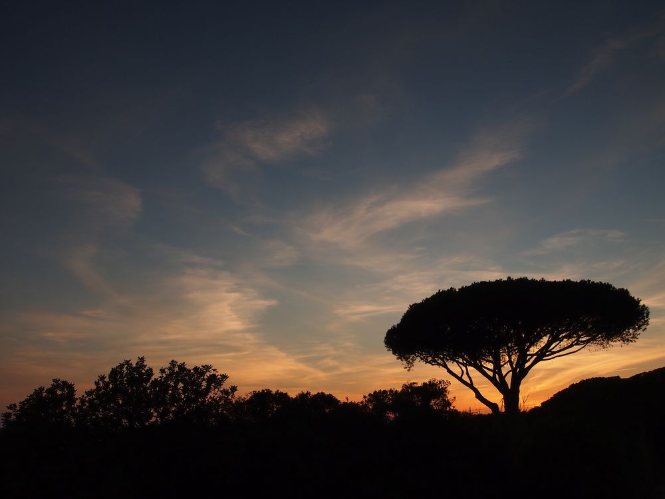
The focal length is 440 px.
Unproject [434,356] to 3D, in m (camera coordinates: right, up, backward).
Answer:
(8.33, -8.77, -35.81)

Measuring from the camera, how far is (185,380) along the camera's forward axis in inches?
667

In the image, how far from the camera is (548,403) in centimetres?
3178

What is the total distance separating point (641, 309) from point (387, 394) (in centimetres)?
2263

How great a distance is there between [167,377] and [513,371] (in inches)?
1013

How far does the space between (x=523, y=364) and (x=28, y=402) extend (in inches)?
1196

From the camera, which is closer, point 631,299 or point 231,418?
point 231,418

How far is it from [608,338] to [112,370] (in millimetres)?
33356

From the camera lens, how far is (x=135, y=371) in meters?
16.5

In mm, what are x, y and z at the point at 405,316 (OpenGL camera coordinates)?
(6199, -5689, -37344)

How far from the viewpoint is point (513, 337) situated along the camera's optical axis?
106 ft

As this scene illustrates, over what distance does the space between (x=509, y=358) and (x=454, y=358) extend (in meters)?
4.10

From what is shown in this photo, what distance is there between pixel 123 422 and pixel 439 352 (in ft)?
82.6

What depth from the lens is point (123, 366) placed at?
16.4m

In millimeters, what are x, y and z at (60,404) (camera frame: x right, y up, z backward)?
(-9602, -5452, -15469)

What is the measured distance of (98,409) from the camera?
620 inches

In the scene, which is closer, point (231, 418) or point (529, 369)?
point (231, 418)

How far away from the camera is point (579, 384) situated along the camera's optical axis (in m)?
32.6

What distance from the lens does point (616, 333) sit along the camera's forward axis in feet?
106

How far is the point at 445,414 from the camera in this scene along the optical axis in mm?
19531

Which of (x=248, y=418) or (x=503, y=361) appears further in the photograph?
(x=503, y=361)
